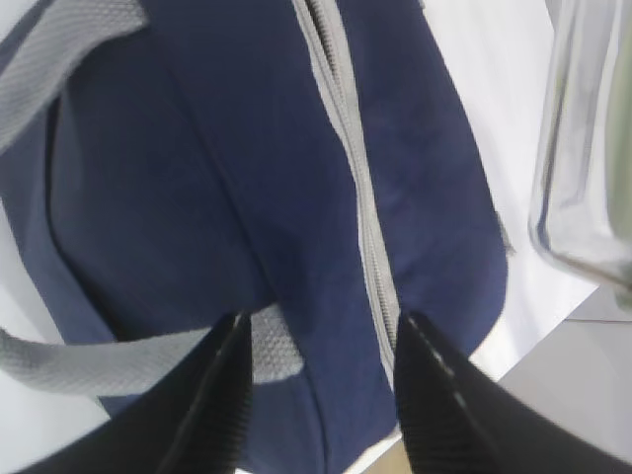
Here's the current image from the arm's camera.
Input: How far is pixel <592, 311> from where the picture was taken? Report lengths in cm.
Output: Approx. 83.3 cm
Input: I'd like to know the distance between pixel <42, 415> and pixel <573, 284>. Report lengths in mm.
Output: Approx. 583 mm
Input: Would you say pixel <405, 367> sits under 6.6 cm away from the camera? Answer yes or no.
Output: No
